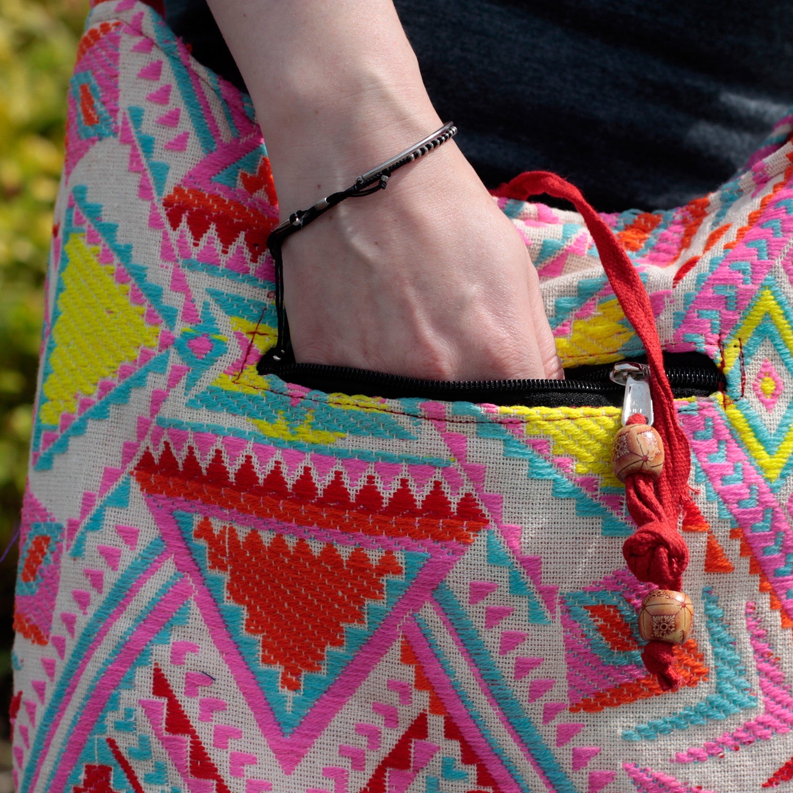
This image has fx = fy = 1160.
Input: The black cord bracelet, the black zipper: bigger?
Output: The black zipper.
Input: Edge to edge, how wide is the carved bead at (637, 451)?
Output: 1.8 cm.
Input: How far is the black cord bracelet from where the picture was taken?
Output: 37.8 cm.
